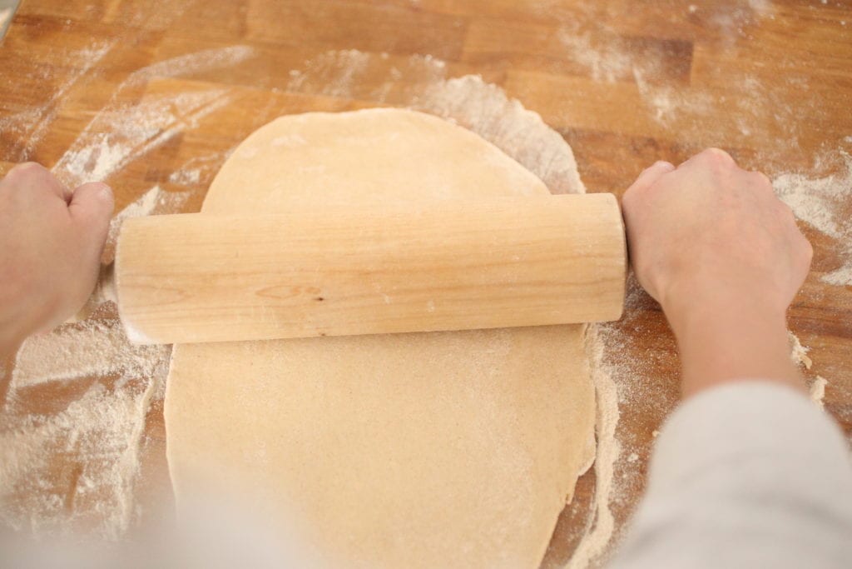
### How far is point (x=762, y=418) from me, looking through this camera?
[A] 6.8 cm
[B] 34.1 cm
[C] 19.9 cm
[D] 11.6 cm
[B]

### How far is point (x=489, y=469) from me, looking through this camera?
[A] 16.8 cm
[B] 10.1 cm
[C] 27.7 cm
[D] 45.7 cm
[D]

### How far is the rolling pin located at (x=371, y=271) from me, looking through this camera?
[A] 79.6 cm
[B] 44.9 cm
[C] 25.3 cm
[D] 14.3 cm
[B]

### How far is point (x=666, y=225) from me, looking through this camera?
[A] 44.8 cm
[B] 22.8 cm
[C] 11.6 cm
[A]

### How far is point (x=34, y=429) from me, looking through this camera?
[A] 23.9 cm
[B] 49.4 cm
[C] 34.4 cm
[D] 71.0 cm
[B]

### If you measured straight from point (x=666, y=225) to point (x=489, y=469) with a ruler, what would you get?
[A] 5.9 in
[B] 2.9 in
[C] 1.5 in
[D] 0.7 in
[A]

